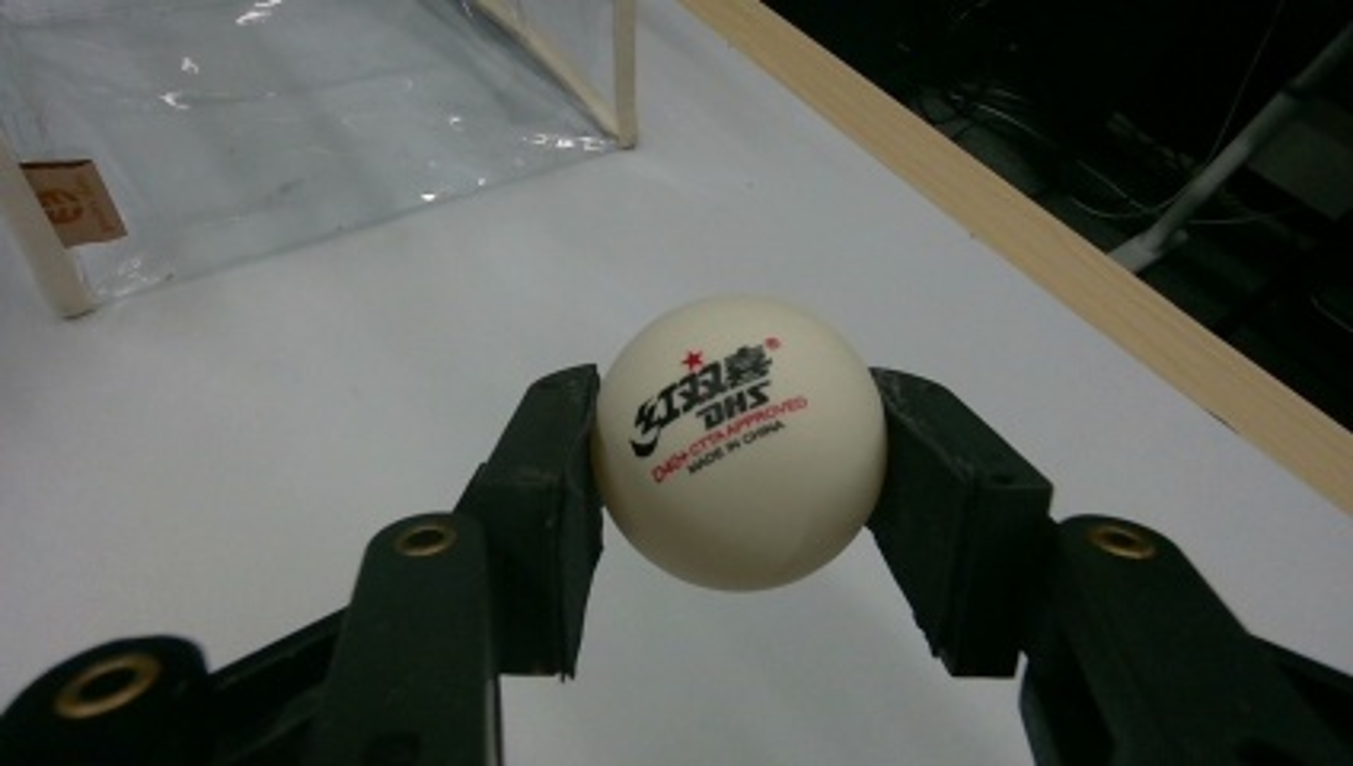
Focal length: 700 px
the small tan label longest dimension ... 0.028 m.
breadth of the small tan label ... 0.018 m.
